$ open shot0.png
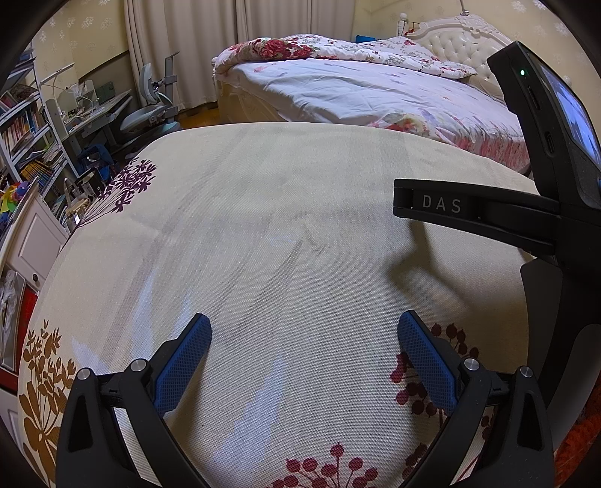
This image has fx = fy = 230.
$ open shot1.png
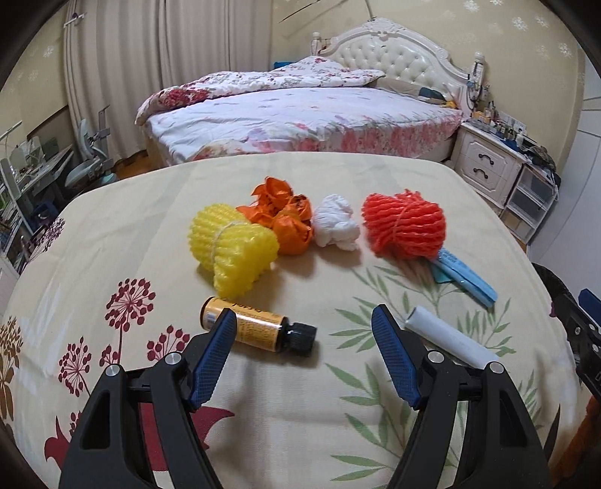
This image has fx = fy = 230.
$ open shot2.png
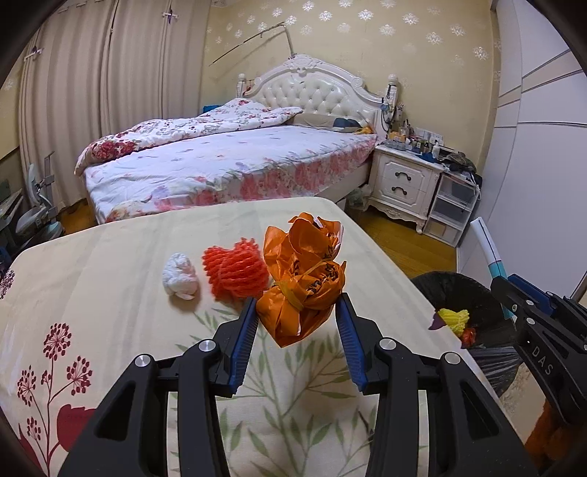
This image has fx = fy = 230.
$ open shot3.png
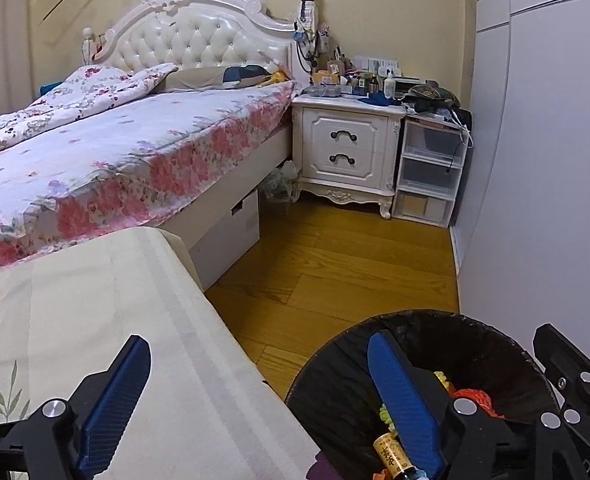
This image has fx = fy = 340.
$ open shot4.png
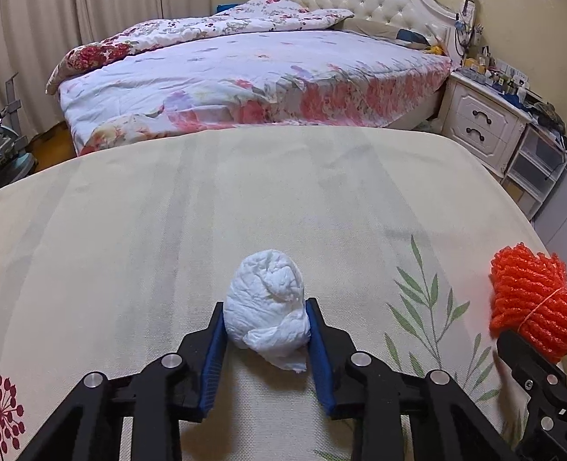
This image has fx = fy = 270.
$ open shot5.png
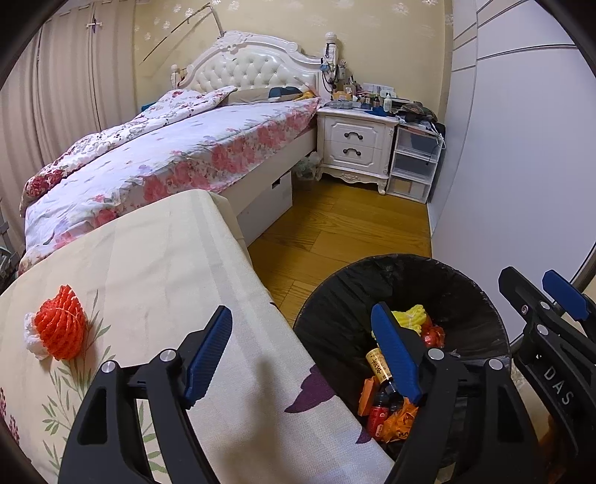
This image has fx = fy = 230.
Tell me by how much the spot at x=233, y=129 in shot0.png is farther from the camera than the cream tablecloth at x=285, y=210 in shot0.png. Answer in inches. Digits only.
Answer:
3.4
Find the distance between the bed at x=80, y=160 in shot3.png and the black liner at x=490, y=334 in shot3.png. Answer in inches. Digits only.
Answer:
32.0
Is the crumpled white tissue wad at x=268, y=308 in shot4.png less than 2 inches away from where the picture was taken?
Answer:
no
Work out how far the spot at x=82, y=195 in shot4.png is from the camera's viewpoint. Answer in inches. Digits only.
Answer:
7.0
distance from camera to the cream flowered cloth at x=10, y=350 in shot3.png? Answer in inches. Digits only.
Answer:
7.1
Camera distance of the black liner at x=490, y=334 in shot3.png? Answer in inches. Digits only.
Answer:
12.0
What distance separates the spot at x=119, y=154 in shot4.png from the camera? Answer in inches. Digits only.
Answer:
8.4
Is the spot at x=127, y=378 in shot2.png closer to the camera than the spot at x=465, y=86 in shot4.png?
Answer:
yes
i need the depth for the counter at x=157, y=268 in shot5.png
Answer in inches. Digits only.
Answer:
7.4
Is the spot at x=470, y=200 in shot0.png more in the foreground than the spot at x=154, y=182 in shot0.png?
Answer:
yes
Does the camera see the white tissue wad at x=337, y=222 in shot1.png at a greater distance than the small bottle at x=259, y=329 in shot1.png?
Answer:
yes
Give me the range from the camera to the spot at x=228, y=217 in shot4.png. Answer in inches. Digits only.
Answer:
6.5
